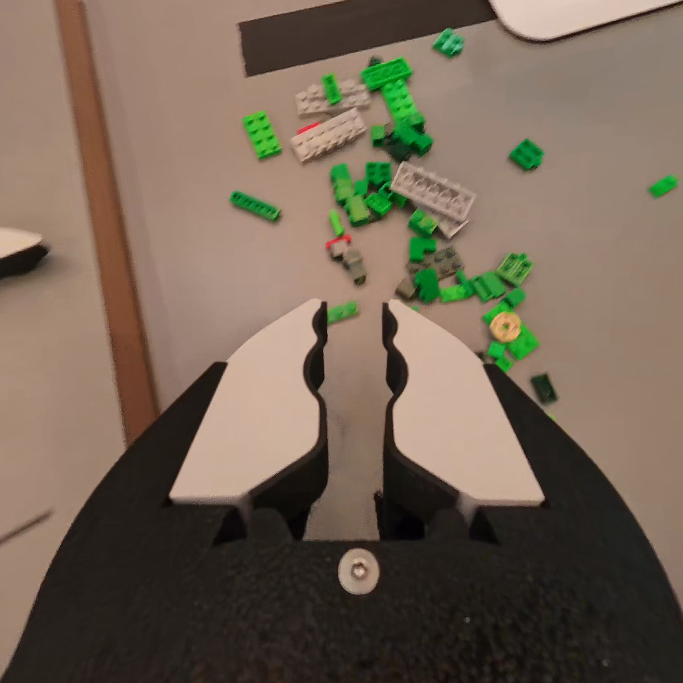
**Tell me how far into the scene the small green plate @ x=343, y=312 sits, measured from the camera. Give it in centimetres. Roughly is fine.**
20

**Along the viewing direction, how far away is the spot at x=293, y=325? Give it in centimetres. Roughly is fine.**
11

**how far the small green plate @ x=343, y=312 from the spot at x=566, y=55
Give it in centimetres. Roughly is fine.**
25

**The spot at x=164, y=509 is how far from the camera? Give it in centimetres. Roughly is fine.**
6

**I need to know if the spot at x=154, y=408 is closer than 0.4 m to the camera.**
Yep

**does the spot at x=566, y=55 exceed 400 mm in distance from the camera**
Nope

